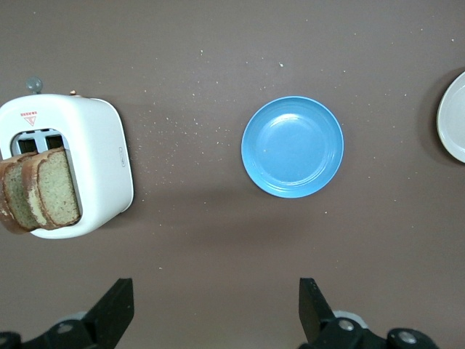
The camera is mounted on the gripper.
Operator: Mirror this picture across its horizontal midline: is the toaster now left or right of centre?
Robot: Left
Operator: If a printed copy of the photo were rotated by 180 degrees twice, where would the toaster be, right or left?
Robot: Left
